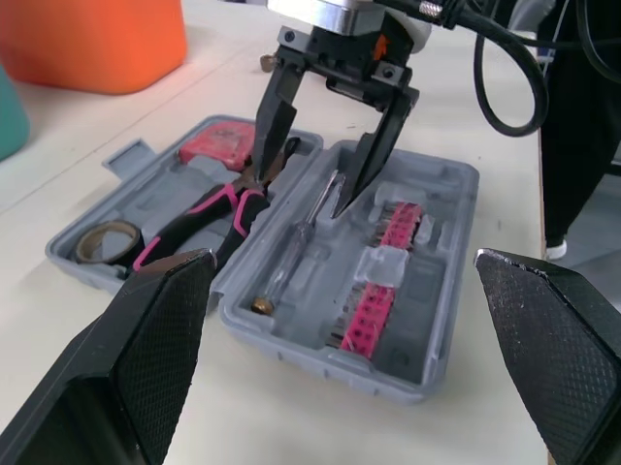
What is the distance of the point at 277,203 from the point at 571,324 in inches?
8.63

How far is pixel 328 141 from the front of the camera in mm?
367

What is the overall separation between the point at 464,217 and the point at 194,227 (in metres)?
0.185

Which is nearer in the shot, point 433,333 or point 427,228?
point 433,333

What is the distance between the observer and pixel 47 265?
257mm

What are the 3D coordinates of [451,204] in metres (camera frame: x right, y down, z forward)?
(0.105, -0.021, 0.280)

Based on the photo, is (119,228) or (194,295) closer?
(194,295)

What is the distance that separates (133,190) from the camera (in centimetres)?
29.3

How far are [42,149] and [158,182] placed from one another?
0.522 ft

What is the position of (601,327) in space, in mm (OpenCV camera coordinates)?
(49, 16, 63)

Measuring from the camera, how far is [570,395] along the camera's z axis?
6.6 centimetres

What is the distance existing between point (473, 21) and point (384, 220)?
0.466 feet

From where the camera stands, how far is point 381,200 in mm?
276

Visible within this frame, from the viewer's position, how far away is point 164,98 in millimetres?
448

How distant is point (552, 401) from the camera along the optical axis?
0.070m

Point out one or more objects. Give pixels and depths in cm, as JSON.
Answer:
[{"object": "open case", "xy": [321, 364], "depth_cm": 18.2}]

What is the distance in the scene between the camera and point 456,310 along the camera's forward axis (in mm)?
207

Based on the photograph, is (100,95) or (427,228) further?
(100,95)
